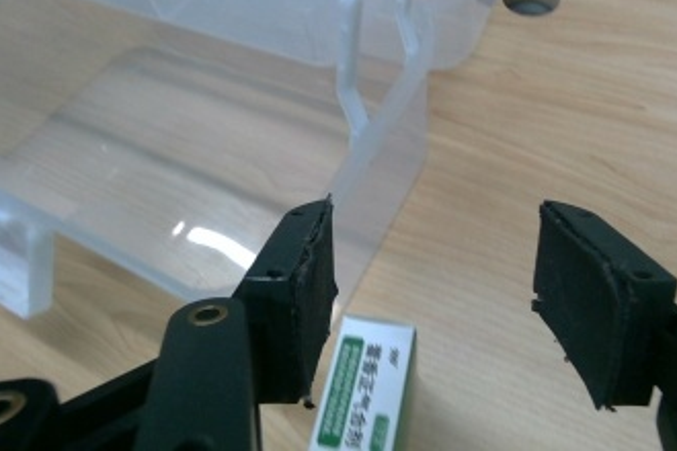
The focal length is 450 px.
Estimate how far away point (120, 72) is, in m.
0.390
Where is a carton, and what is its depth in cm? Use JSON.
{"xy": [362, 390], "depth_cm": 14.9}
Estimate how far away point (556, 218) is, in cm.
9.5
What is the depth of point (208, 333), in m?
0.064
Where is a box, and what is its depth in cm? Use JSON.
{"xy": [218, 132], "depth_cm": 34.3}
